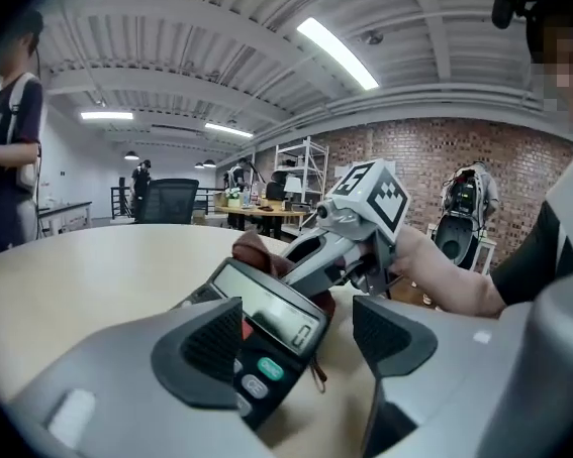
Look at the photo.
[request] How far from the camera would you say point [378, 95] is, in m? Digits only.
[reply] 1.659
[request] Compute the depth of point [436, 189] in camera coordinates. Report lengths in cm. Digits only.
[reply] 157.6
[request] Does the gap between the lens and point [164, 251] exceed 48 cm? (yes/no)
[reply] No.
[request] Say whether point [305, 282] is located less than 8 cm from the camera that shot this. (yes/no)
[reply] No.
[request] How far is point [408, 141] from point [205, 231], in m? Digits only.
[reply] 2.897
